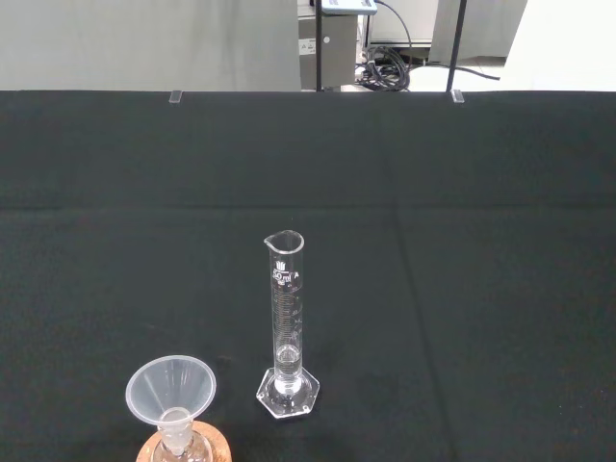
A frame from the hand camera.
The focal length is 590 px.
1. What's the camera depth reading for the spot at (x=391, y=337)? I need it in centimetres. Answer in a sentence.
The distance between the lens and the spot at (x=391, y=337) is 62.9 centimetres.
2. Estimate the camera's range to the spot at (x=197, y=253). I need it in centimetres. Answer in a sentence.
Seen from the camera, the spot at (x=197, y=253) lies at a depth of 72.3 centimetres.
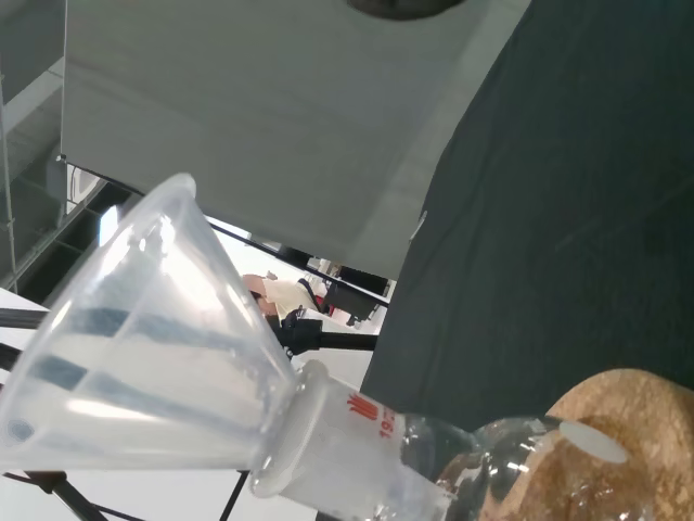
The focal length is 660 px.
3. What's the camera depth reading for the spot at (x=167, y=65)? I need it in centimetres. Answer in a sentence.
The distance between the lens and the spot at (x=167, y=65) is 179.0 centimetres.
4. Estimate the camera's range to the spot at (x=234, y=203). I need it in centimetres. Answer in a sentence.
Seen from the camera, the spot at (x=234, y=203) lies at a depth of 210.0 centimetres.
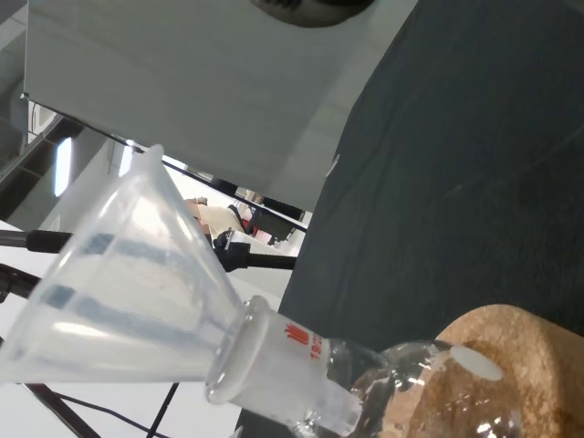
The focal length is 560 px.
5. What's the camera depth reading for the spot at (x=512, y=158)? I need it in centimetres. Answer in a sentence.
The distance between the lens and the spot at (x=512, y=158) is 25.4 centimetres.
6. Estimate the camera's range to the spot at (x=61, y=187). I need it in centimetres. Answer in a sentence.
Seen from the camera, the spot at (x=61, y=187) lies at a depth of 499.2 centimetres.
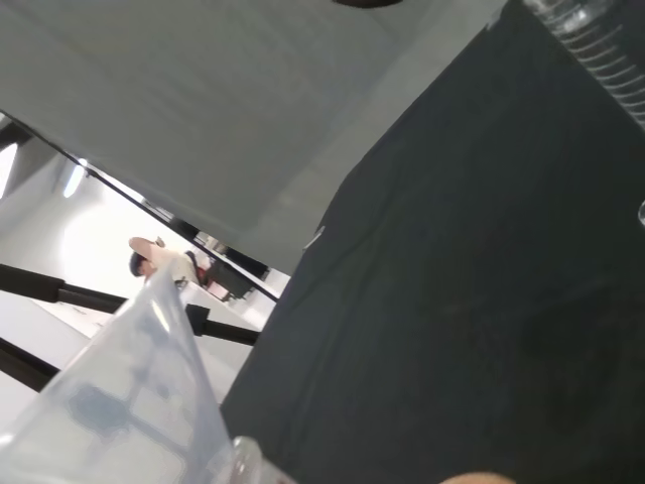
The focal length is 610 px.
7. What's the camera depth reading for the spot at (x=20, y=109)? I need it in centimetres. Answer in a sentence.
The distance between the lens and the spot at (x=20, y=109) is 198.0 centimetres.
8. Estimate the camera's range to the spot at (x=96, y=146). I need it in centimetres. Answer in a sentence.
Seen from the camera, the spot at (x=96, y=146) lies at a depth of 200.8 centimetres.
